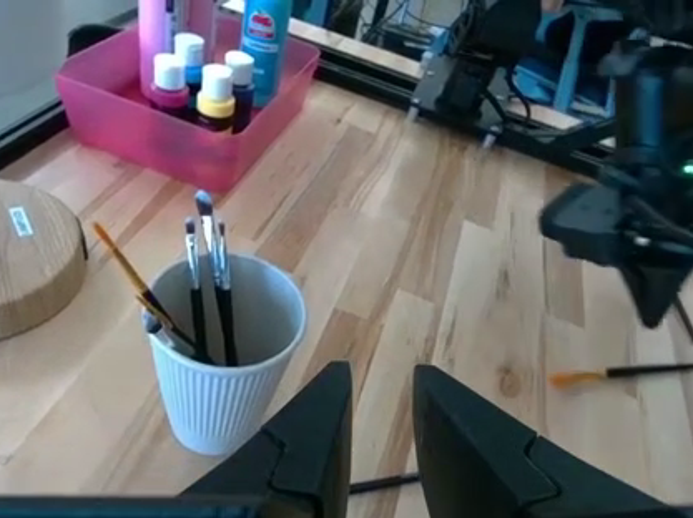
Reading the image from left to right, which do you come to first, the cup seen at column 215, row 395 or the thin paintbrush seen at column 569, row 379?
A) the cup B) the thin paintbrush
A

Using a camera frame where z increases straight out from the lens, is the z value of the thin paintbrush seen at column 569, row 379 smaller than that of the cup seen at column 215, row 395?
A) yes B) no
B

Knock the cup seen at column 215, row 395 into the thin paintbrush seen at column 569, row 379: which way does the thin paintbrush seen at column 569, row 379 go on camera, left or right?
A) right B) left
A

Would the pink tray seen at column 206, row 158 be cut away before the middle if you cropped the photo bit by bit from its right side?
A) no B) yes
A

